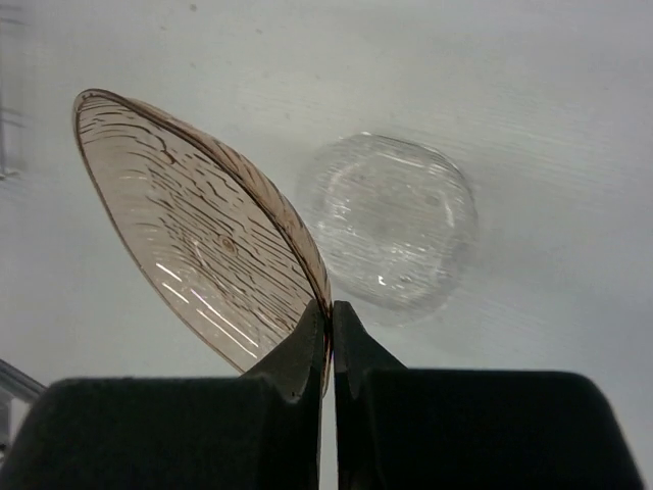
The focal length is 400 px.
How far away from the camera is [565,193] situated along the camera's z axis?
0.904 feet

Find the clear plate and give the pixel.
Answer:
(393,218)

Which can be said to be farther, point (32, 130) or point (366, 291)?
point (32, 130)

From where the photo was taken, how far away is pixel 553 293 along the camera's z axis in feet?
0.951

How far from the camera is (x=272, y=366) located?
0.085 m

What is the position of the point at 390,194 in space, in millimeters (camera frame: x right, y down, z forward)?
(47, -42, 320)

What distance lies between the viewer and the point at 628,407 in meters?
0.286

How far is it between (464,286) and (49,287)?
0.493 m

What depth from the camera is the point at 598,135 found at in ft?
0.862

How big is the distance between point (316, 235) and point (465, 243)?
124 millimetres

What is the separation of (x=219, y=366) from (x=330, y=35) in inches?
13.00

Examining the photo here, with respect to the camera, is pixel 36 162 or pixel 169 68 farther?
pixel 36 162

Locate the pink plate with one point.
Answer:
(205, 246)

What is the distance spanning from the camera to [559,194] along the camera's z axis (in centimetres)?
27.7

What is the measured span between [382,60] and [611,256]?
216 mm

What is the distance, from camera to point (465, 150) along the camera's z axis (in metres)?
0.294

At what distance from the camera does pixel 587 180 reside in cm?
27.0

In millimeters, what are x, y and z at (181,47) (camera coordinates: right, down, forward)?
(-138, -184, 365)

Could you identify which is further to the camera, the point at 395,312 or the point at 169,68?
the point at 169,68

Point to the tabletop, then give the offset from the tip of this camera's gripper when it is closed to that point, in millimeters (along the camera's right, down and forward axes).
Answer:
(531,83), offset (138, -136, 123)
